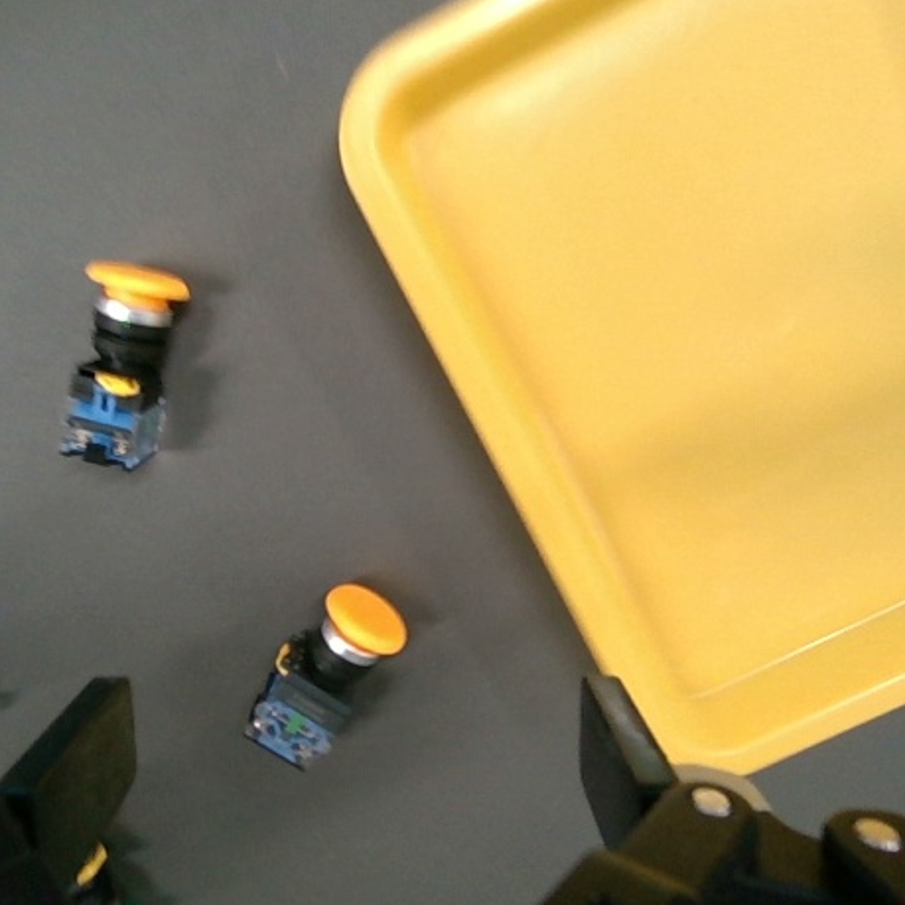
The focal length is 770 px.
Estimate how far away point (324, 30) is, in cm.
29.8
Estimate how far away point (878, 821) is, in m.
0.096
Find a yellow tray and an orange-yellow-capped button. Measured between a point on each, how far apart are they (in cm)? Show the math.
Yellow tray: at (691, 206), depth ≈ 30.8 cm
Orange-yellow-capped button: at (367, 620), depth ≈ 33.3 cm
Gap in the image plane ≈ 21.8 cm
Depth gap = 33.3 - 30.8 = 2.5 cm
Straight-line distance = √(gap in the image plane² + depth gap²) = √(21.8² + 2.5²) = 21.9 cm
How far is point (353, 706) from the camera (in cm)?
36.3
